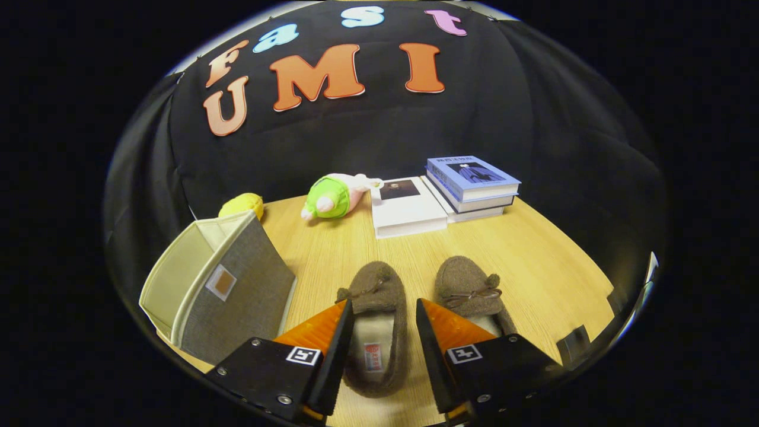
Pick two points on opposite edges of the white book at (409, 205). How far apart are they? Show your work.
Actual size ~ 15.4 cm
Opposite edges: (372, 210), (437, 202)
Size in pixels = sqrt((437 - 372)**2 + (210 - 202)**2) = 65 px
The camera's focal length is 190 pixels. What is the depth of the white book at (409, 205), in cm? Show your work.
Depth = focal length * actual size / size in pixels = 190 * 15.4 / 65 = 45.0 cm
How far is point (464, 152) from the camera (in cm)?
71.7
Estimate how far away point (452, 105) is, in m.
0.595
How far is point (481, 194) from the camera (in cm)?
36.5
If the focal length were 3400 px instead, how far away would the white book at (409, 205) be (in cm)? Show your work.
Depth = focal length * actual size / size in pixels = 3400 * 15.4 / 65 = 805.5 cm
